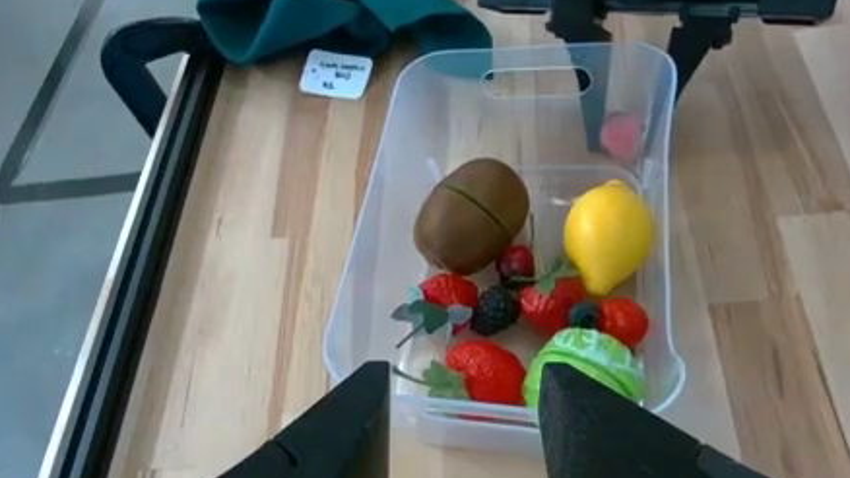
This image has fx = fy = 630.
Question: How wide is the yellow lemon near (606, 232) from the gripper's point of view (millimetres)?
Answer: 43

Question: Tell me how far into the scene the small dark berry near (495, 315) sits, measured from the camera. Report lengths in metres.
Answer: 0.313

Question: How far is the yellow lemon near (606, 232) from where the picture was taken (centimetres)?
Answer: 29.5

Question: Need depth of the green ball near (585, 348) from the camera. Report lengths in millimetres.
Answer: 256

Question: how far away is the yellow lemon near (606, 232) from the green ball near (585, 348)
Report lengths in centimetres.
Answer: 6.8

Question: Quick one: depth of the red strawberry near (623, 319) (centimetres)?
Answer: 29.1

